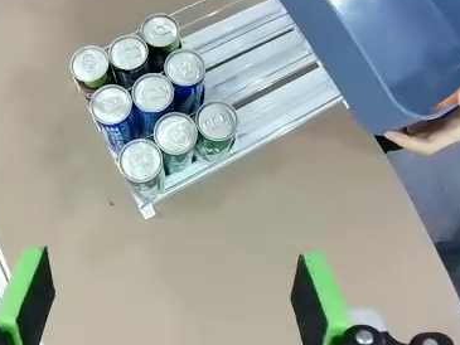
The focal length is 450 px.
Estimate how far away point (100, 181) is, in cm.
66.7
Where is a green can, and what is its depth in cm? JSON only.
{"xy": [217, 117], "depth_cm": 54.2}
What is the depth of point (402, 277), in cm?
60.8
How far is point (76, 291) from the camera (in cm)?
62.3
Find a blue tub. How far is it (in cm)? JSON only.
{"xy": [396, 13], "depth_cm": 45.8}
